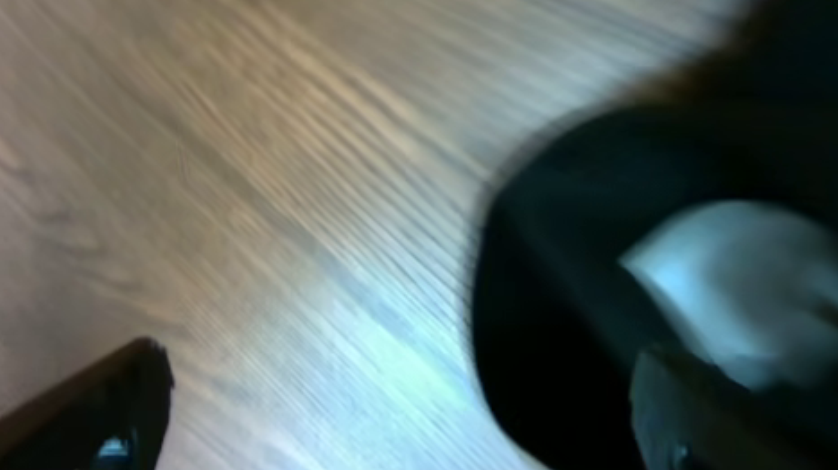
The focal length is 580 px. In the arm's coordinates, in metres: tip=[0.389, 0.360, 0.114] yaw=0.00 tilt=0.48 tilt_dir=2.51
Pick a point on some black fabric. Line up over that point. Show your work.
Black fabric: at (822, 126)
Where the gripper would land: (531, 214)
Error right in the picture ≈ 0.082 m
Error up in the picture ≈ 0.034 m
Picture right, in the arm's axes = (cos(yaw), sin(yaw)) = (cos(0.00), sin(0.00)) = (1.000, 0.000)
Picture up, in the arm's axes = (-sin(yaw), cos(yaw)) = (0.000, 1.000)
Move = error right · picture right + error up · picture up = 0.082 · (1.000, 0.000) + 0.034 · (0.000, 1.000) = (0.082, 0.034) m
Target = tip + move = (0.389, 0.360) + (0.082, 0.034) = (0.471, 0.394) m
Length of the move = √(0.082² + 0.034²) = 0.089 m
Lined up already (within 0.02 m)? 0.089 ≥ 0.02, so no
